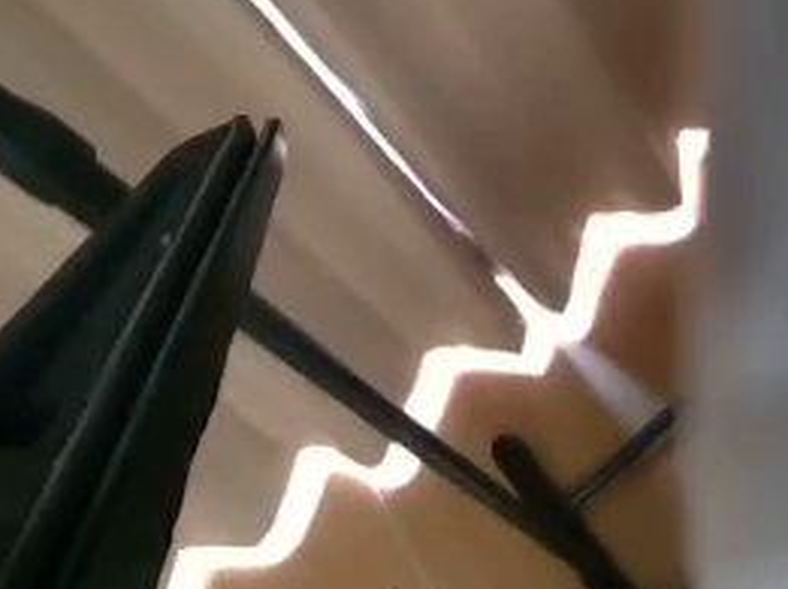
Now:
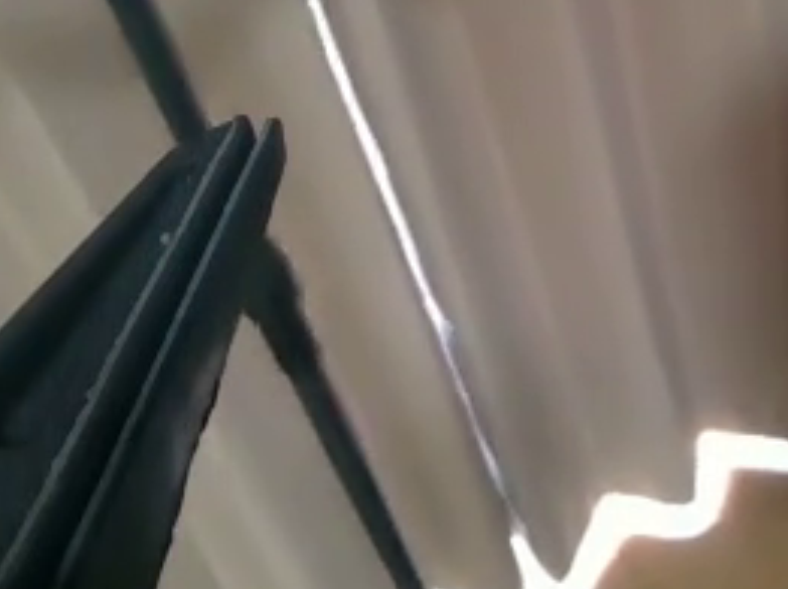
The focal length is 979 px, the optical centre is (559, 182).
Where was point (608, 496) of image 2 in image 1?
[593, 218]
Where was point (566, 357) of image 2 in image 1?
[501, 96]
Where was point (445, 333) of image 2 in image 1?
[355, 106]
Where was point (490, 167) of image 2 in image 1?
out of view
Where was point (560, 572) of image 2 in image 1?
[558, 303]
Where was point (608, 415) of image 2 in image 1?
[566, 143]
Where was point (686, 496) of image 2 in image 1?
[673, 201]
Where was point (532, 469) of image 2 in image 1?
[501, 217]
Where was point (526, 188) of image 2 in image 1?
out of view
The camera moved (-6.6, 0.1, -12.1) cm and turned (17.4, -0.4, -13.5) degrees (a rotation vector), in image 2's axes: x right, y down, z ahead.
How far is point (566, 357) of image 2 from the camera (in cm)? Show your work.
In image 1: (501, 96)
Lens distortion: small
With the camera's turn undone = (501, 96) rotated by (-17.4, 0.4, 13.5) degrees = (493, 383)
Disparity in x = 493 - 566 = -73 px
Pixels from centre = 493 - 559 = -66 px
Depth = (focal length · move right - pixels from centre · move ahead) / disparity = (979 · (-6.6) - (-66) · (-12.1)) / (-73) = (-6461.4 - 798.6) / (-73) = -7260 / (-73) = 99.5 cm
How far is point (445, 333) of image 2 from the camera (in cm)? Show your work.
In image 1: (355, 106)
Lens distortion: small
With the camera's turn undone = (355, 106) rotated by (-17.4, 0.4, 13.5) degrees = (347, 358)
Disparity in x = 347 - 445 = -98 px
Pixels from centre = 347 - 559 = -212 px
Depth = (focal length · move right - pixels from centre · move ahead) / disparity = (979 · (-6.6) - (-212) · (-12.1)) / (-98) = (-6461.4 - 2565.2) / (-98) = -9026.6 / (-98) = 92.1 cm
